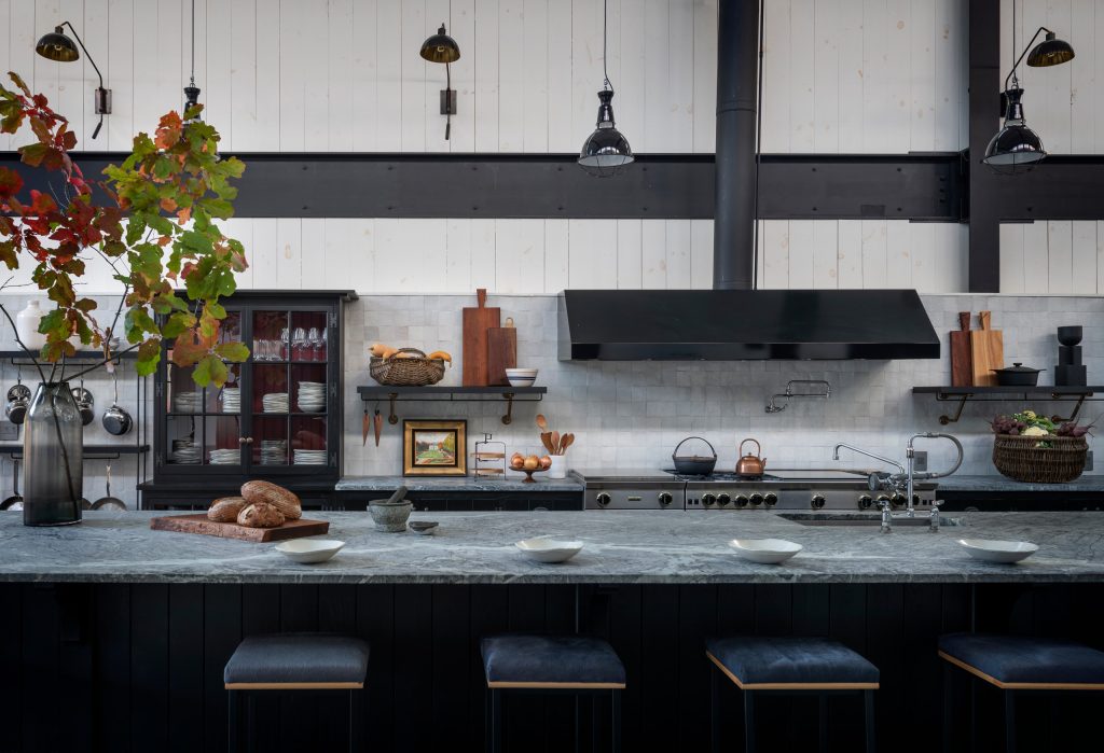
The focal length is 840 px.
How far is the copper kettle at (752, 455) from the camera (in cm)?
535.2
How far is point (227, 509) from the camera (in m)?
3.002
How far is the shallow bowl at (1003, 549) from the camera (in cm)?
250.8
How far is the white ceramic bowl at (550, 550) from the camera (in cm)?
243.9
